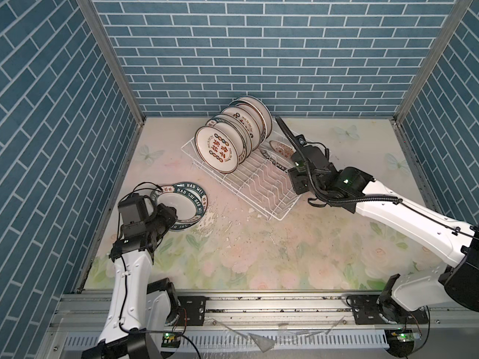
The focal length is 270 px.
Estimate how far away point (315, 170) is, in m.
0.577
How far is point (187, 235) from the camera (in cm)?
89.4
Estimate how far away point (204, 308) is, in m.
0.752
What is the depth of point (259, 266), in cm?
83.2
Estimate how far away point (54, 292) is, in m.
0.745
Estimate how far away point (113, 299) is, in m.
0.474
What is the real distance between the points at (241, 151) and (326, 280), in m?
0.497
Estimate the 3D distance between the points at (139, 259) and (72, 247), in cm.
43.1
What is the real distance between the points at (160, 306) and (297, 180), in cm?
42.4
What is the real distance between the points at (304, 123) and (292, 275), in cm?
63.9
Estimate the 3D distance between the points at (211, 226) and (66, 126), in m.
0.534
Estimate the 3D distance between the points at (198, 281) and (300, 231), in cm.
35.2
